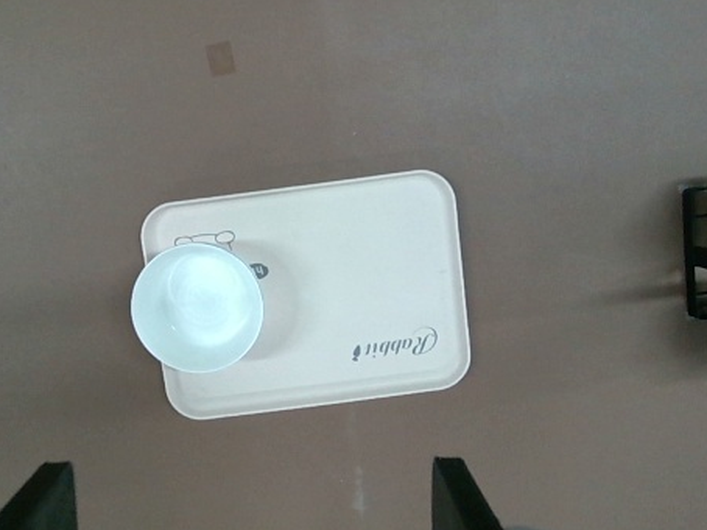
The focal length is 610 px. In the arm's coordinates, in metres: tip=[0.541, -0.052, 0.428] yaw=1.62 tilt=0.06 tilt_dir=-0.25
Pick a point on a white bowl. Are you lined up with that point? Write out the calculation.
White bowl: at (198, 296)
Going straight down, the gripper lands at: (291, 243)
Error right in the picture ≈ -0.090 m
Error up in the picture ≈ -0.047 m
Picture right, in the arm's axes = (cos(yaw), sin(yaw)) = (cos(1.62), sin(1.62)) = (-0.049, 0.999)
Picture up, in the arm's axes = (-sin(yaw), cos(yaw)) = (-0.999, -0.049)
Move = error right × picture right + error up × picture up = -0.090 × (-0.049, 0.999) + (-0.047) × (-0.999, -0.049) = (0.051, -0.088) m
New position = tip + move = (0.541, -0.052) + (0.051, -0.088) = (0.592, -0.140) m
Distance to move = √(0.051² + (-0.088)²) = 0.102 m
Lined up (within 0.02 m)? 0.102 ≥ 0.02, so no
